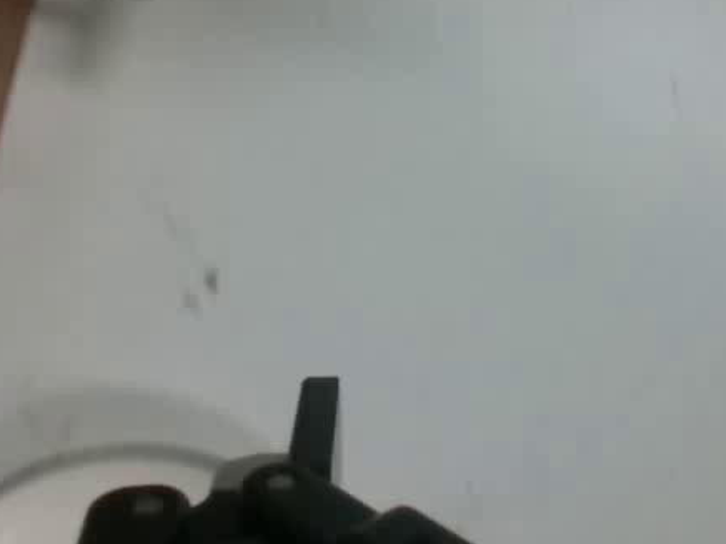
- point [129, 300] distance from lens: 42.1 cm
- point [716, 217] camera distance: 44.4 cm
- distance between point [177, 65] and point [565, 479]: 24.2 cm
- measured depth of point [493, 4]: 44.1 cm
- point [515, 273] camera depth: 43.5 cm
- depth of point [565, 479]: 43.2 cm
- lens-to-point [177, 65] distance: 42.8 cm
